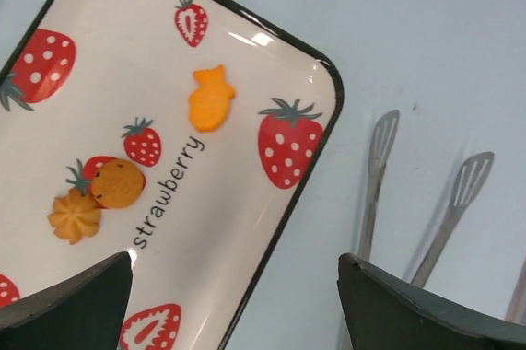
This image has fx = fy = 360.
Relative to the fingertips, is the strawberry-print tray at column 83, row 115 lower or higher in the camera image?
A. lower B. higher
B
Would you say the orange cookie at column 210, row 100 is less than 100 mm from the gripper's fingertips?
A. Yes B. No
B
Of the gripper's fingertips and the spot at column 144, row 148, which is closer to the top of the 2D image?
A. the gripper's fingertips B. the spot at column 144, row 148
B
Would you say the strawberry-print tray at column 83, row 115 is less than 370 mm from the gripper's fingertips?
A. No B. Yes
B
